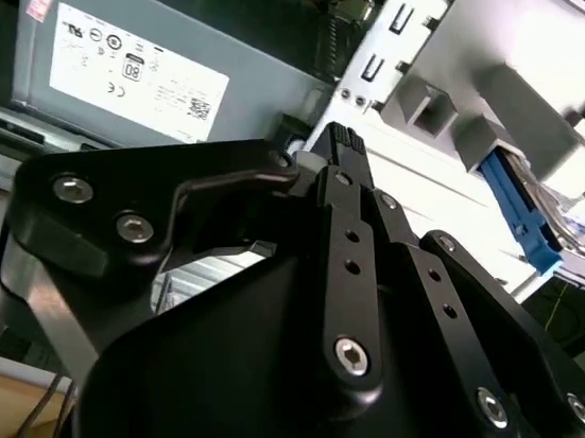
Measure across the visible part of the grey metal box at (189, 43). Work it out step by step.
Actual size ~ 13.8 cm
Endpoints: (18, 31), (317, 53)
Apparent size = sqrt((317 - 18)**2 + (53 - 31)**2) = 300 px
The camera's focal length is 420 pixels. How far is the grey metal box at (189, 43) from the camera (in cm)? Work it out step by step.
Depth = focal length * actual size / apparent size = 420 * 13.8 / 300 = 19.3 cm
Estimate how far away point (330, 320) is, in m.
0.068
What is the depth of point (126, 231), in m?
0.070
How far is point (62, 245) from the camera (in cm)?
6.6
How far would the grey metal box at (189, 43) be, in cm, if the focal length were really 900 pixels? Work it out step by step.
Depth = focal length * actual size / apparent size = 900 * 13.8 / 300 = 41.4 cm
